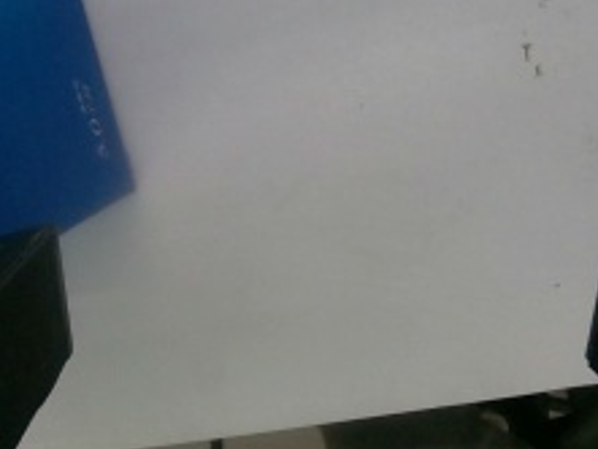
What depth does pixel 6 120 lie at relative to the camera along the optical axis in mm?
168

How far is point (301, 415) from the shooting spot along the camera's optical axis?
0.298m

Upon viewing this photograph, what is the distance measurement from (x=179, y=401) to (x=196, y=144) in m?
0.131

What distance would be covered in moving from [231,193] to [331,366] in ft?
0.324

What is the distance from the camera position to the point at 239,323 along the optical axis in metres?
0.287

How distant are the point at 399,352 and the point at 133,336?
13.1cm

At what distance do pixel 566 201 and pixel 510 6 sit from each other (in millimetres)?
90

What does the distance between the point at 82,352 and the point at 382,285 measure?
0.153 metres

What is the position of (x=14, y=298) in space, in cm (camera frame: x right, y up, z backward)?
(-4.0, -1.0, -8.0)

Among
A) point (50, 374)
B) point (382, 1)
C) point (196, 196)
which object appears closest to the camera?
point (50, 374)

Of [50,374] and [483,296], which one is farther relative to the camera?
[483,296]

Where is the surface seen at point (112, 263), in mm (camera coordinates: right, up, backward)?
(-91, -19, -280)

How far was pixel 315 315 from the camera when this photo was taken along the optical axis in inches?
11.23

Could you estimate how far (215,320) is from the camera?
0.940 ft

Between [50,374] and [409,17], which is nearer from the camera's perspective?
[50,374]

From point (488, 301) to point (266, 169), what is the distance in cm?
12.2

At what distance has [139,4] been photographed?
251 mm

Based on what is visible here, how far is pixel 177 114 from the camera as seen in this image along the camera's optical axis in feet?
0.861

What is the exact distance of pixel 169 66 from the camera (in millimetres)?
257

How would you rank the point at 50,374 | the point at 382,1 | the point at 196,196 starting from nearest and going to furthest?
1. the point at 50,374
2. the point at 382,1
3. the point at 196,196

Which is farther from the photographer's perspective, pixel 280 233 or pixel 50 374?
pixel 280 233

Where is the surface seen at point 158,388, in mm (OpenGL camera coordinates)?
(-72, -83, -295)

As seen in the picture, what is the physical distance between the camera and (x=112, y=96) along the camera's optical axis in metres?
0.260
